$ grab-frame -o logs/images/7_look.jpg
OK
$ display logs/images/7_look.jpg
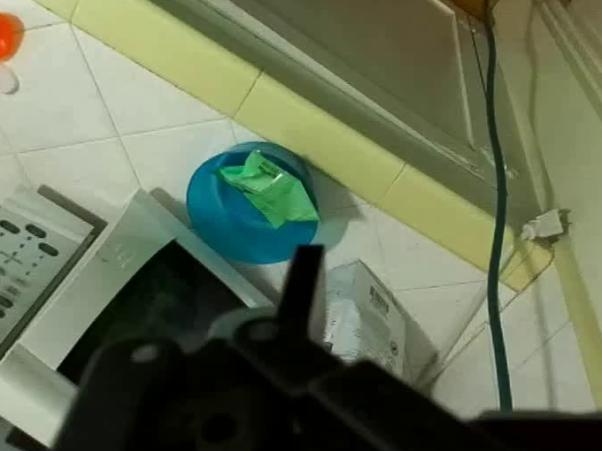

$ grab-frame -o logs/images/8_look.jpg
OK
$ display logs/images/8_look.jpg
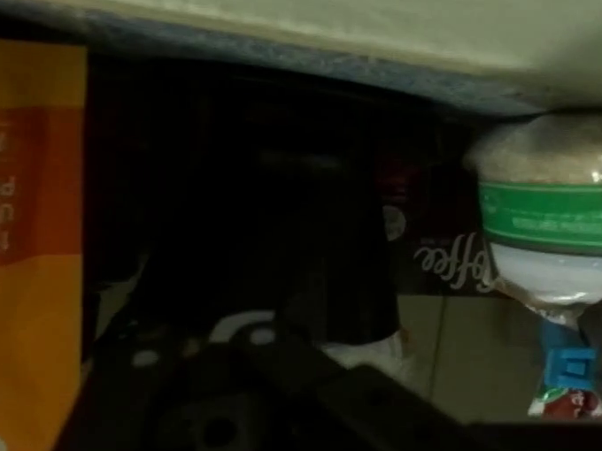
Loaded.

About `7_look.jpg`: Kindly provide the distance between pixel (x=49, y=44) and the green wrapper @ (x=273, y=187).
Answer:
My estimate is 0.229 m.
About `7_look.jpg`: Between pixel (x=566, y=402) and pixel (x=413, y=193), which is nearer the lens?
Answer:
Closer: pixel (x=566, y=402)
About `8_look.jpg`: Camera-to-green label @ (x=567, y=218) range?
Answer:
0.177 m from the camera.
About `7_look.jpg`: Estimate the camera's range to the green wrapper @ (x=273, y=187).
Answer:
0.575 m.
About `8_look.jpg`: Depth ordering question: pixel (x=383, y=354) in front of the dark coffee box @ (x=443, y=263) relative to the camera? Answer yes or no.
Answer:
yes
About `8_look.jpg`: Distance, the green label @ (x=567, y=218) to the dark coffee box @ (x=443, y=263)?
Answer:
Estimated: 0.133 m.
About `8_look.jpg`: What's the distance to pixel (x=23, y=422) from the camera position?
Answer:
Its depth is about 0.203 m.
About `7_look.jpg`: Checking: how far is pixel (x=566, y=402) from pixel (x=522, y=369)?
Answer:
It comes to 0.074 m.
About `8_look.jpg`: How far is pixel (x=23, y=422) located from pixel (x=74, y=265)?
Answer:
Looks like 0.048 m.
